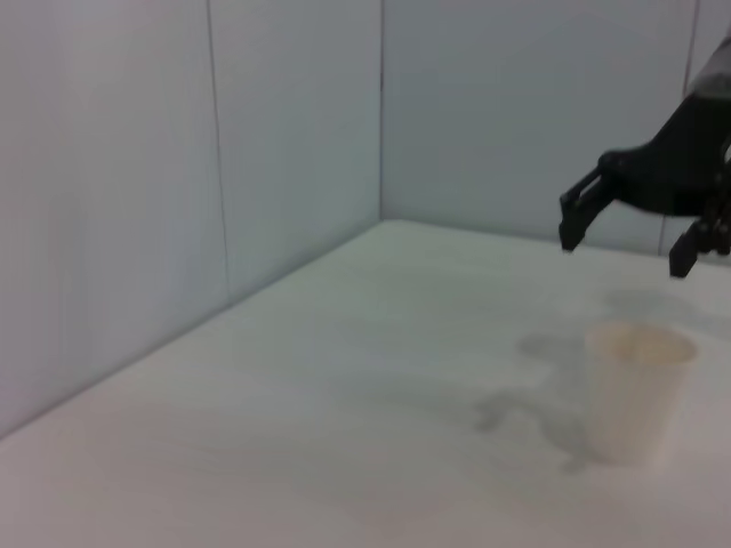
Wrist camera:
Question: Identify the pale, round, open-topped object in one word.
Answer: cup

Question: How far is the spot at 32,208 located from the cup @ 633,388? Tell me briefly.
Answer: Close to 0.430 m.

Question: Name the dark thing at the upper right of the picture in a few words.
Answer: a black robot gripper

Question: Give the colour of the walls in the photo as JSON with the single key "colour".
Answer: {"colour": "white"}

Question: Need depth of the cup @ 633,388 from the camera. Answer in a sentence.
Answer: It's 0.455 m away.

